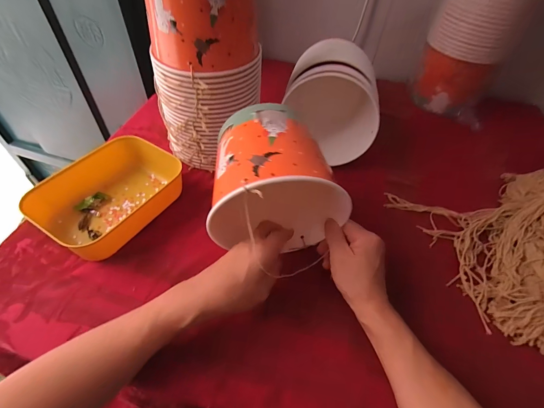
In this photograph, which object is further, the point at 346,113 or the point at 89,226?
the point at 346,113

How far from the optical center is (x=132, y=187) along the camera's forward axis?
47.8cm

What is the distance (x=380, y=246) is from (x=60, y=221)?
44.3cm

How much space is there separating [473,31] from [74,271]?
80.3cm

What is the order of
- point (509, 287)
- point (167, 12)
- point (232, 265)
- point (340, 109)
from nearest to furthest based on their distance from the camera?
1. point (232, 265)
2. point (167, 12)
3. point (509, 287)
4. point (340, 109)

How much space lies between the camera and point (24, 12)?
0.64m

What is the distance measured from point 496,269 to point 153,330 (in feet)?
1.50

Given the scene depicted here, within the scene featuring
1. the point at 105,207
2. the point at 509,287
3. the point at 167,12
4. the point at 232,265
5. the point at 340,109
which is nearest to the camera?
the point at 232,265

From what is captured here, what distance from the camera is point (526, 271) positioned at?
0.41 meters

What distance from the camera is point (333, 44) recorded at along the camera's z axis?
0.49 meters

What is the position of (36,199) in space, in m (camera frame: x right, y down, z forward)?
(-0.318, -0.006, 0.390)

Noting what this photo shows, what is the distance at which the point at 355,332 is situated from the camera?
343mm

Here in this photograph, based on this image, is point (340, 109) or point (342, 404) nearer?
point (342, 404)

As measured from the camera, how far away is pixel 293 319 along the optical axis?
35.3cm

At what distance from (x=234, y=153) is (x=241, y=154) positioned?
11 mm

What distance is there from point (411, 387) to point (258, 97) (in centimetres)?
45.2

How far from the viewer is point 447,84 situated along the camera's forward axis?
630 millimetres

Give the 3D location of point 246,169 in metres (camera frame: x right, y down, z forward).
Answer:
(-0.025, -0.034, 0.288)

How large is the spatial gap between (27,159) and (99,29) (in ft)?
2.73

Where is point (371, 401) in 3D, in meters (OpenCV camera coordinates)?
(0.106, 0.212, 0.307)

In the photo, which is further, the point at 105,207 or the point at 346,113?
the point at 346,113

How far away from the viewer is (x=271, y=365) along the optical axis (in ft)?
1.07

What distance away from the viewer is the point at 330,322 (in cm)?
35.2
